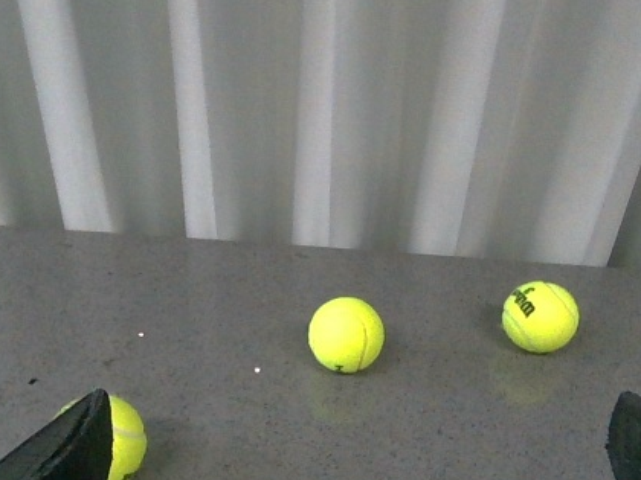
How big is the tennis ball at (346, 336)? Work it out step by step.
Physical size ≈ 6.5 cm
Opposite edges: (346, 297), (346, 372)
Size in pixels = 372 - 297 = 75 px
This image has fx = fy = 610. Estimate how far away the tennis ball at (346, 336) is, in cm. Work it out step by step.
Distance from the camera = focal length × physical size / size in pixels = 610 × 6.5 / 75 = 52.9 cm
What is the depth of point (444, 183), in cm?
70.2
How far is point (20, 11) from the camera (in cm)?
63.7
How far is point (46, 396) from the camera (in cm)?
50.1
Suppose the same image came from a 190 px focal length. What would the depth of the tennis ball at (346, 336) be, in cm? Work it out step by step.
Distance from the camera = focal length × physical size / size in pixels = 190 × 6.5 / 75 = 16.5 cm
